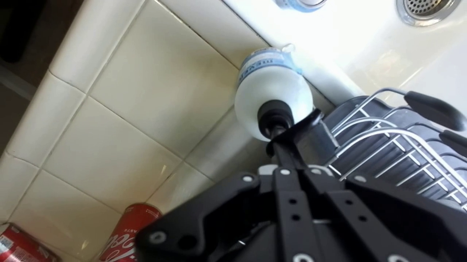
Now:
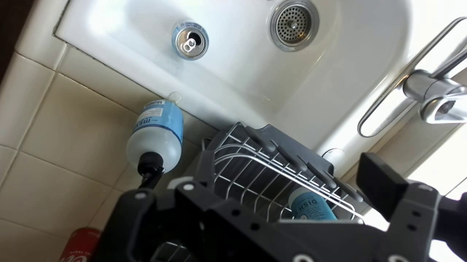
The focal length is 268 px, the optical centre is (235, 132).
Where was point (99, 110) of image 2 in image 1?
[190, 54]
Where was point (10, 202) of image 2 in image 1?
[68, 158]
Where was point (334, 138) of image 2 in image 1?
out of view
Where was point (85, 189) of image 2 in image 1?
[152, 156]
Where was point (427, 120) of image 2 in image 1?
out of view
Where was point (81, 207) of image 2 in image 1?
[142, 178]
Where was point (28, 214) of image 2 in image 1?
[84, 175]
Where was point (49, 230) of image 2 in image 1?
[103, 200]
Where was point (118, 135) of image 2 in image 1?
[204, 93]
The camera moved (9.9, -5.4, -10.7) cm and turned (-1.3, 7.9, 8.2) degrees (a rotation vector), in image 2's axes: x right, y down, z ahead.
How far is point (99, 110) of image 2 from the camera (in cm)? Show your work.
In image 1: (190, 54)
Lens distortion: small
Without the rotation = (190, 54) rotated by (1.3, -7.9, -8.2) degrees = (139, 55)
Disparity in y = 55 - 110 = -55 px
Pixels from centre = 55 - 132 = -77 px
Depth = (focal length * move down - pixels from centre * move ahead) / disparity = (268 * (-5.4) - (-77) * (-10.7)) / (-55) = (-1447.2 - 823.9) / (-55) = -2271.1 / (-55) = 41.3 cm
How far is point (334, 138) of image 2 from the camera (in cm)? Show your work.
In image 1: out of view, so can't triangulate
Estimated depth: about 51.4 cm
